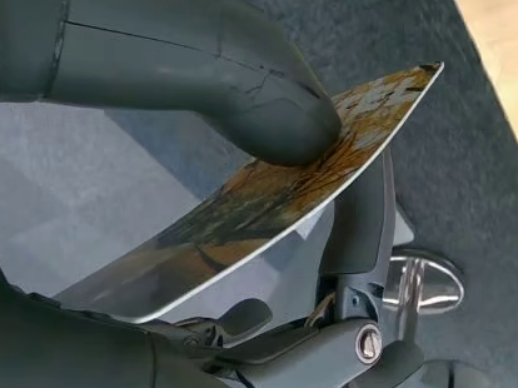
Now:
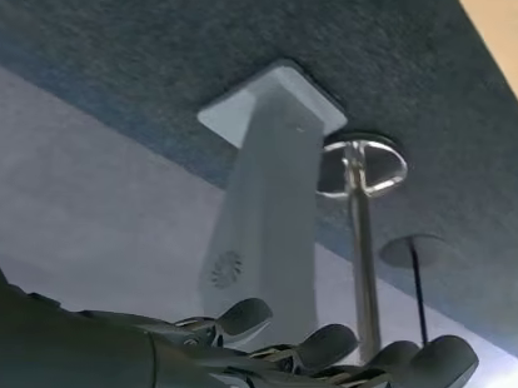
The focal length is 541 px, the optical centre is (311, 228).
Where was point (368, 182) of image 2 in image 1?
[422, 298]
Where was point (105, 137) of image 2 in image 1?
[181, 195]
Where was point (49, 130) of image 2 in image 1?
[132, 178]
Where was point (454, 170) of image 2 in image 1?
[513, 310]
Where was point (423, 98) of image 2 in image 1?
[496, 234]
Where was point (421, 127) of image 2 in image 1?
[487, 260]
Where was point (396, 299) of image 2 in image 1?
out of view
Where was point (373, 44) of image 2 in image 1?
[458, 174]
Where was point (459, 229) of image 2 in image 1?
[505, 367]
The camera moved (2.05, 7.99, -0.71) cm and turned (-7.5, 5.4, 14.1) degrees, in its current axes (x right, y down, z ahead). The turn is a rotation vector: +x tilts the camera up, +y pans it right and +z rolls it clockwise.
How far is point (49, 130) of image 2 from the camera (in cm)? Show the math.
In image 1: (132, 178)
Lens distortion: small
Without the rotation = (132, 178) rotated by (7.5, -5.4, -14.1) degrees = (54, 157)
Disparity in y = 157 - 130 = 27 px
Pixels from centre = 157 - 228 = -71 px
Depth = (focal length * move down - pixels from centre * move ahead) / disparity = (541 * 7.99 - (-71) * (-0.71)) / 27 = (4322.59 - 50.41) / 27 = 4272.18 / 27 = 158.2 cm
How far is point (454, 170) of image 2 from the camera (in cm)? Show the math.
In image 1: (513, 310)
Lens distortion: small
Without the rotation = (513, 310) rotated by (7.5, -5.4, -14.1) degrees = (461, 194)
Disparity in y = 194 - 170 = 24 px
Pixels from centre = 194 - 228 = -34 px
Depth = (focal length * move down - pixels from centre * move ahead) / disparity = (541 * 7.99 - (-34) * (-0.71)) / 24 = (4322.59 - 24.14) / 24 = 4298.45 / 24 = 179.1 cm
